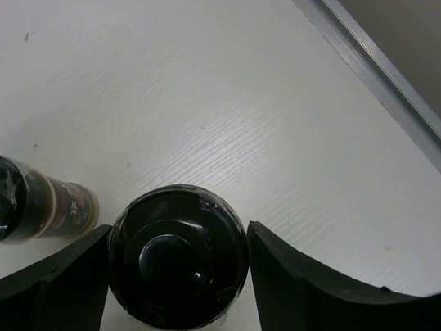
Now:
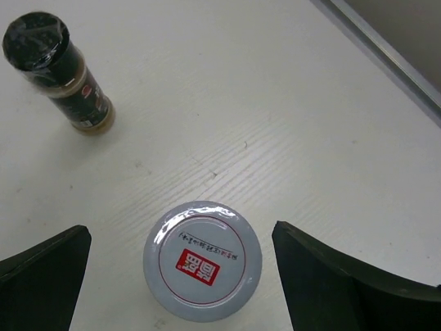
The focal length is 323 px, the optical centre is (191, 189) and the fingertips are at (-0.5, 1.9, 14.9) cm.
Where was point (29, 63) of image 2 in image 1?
out of view
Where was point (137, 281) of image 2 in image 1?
out of view
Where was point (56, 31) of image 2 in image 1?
[7, 191]
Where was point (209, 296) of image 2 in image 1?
out of view
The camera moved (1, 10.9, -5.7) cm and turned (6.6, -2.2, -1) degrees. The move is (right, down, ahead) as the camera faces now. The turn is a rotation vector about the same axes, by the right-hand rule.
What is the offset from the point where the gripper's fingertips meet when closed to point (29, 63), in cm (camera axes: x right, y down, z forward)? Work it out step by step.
In image 1: out of view, so can't triangulate
Estimated depth ≈ 18.8 cm
Right of the camera = (x − centre x) × depth ÷ focal length = (29 − 191) × 18.8 ÷ 323 = -9.4 cm
Down from the camera = (y − centre y) × depth ÷ focal length = (63 − 189) × 18.8 ÷ 323 = -7.3 cm
Offset = (right, down, depth) − fingertips = (-9.4, -7.3, 18.8) − (-0.5, 1.9, 14.9) = (-8.9, -9.2, 3.9) cm
Between the fingers? no
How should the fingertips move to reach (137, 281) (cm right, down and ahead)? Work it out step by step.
In image 1: out of view, so can't triangulate
Estimated depth ≈ 25.6 cm
Right of the camera = (x − centre x) × depth ÷ focal length = (137 − 191) × 25.6 ÷ 323 = -4.3 cm
Down from the camera = (y − centre y) × depth ÷ focal length = (281 − 189) × 25.6 ÷ 323 = 7.3 cm
Offset = (right, down, depth) − fingertips = (-4.3, 7.3, 25.6) − (-0.5, 1.9, 14.9) = (-3.8, 5.4, 10.7) cm
Between the fingers? no
